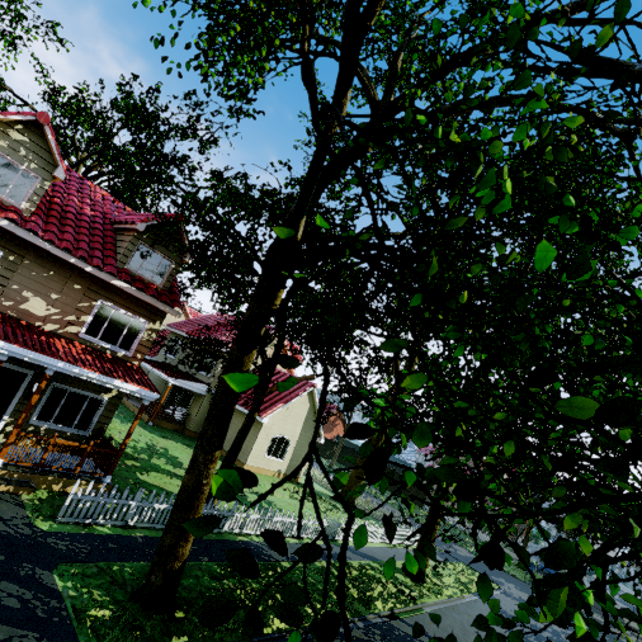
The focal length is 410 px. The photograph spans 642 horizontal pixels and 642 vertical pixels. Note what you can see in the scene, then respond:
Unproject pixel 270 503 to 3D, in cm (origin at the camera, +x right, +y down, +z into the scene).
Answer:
(-260, 909, 2073)

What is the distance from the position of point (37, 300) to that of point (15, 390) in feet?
9.27

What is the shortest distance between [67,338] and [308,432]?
19503mm

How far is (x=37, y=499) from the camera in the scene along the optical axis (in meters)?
10.6

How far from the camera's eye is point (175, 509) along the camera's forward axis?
30.2ft

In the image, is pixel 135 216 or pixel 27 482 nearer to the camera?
pixel 27 482

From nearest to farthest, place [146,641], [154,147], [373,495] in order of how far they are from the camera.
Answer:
[146,641]
[154,147]
[373,495]

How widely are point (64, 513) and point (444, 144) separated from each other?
40.8ft

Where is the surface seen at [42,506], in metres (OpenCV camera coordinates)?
(-7.32, 4.85, 10.37)

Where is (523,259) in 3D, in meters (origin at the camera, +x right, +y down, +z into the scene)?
(3.55, -1.11, 7.41)

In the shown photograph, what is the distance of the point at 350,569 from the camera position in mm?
17188

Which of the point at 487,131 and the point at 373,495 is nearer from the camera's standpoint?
the point at 487,131

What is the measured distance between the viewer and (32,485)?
10668 mm

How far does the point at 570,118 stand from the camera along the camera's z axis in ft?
11.9

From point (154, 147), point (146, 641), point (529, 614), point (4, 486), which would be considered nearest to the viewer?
point (529, 614)

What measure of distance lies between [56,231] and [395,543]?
2423 centimetres

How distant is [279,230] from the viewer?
3.07 metres

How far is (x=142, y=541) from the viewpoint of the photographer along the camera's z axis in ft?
37.0

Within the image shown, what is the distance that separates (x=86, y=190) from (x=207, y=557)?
1352cm

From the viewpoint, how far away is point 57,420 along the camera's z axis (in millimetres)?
12948

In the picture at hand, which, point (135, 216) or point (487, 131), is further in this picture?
point (135, 216)

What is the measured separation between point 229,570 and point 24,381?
27.5 feet

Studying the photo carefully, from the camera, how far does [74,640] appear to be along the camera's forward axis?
710 centimetres
